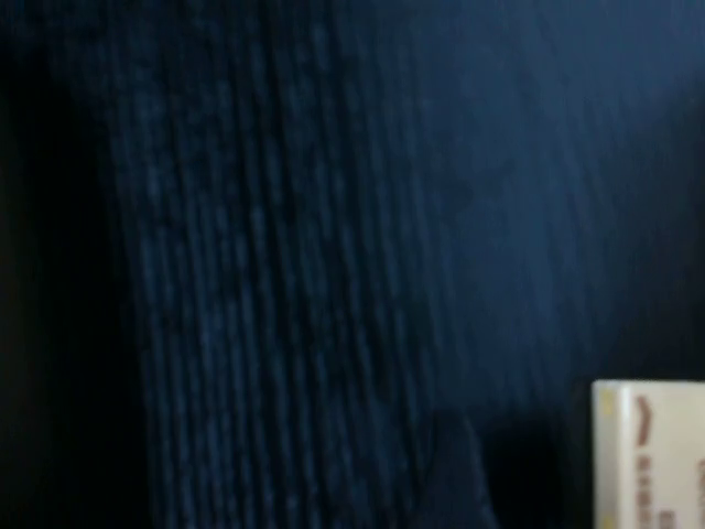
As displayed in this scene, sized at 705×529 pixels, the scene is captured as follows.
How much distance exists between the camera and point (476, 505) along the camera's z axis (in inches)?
3.21

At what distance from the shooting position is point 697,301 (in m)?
0.127

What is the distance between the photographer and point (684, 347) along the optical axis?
127mm

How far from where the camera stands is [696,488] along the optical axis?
11.3 cm
